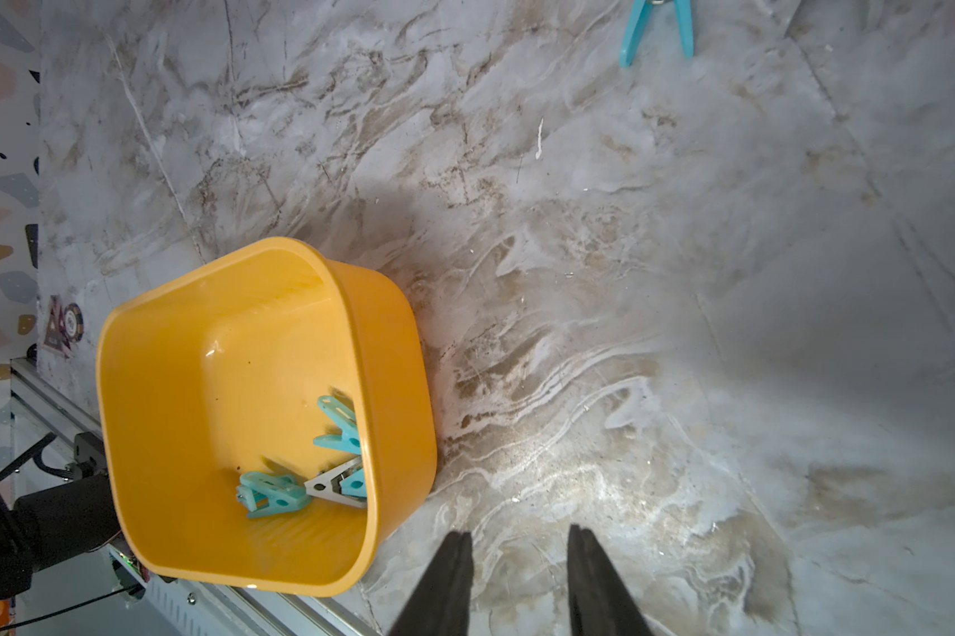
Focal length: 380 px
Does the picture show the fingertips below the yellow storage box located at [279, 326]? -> yes
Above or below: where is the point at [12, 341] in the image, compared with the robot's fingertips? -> above
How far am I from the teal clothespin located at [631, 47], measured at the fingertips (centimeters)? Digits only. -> 19.1
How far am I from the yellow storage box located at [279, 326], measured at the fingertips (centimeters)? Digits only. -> 26.0
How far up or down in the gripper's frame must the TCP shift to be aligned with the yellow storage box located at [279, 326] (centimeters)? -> 3.1 down
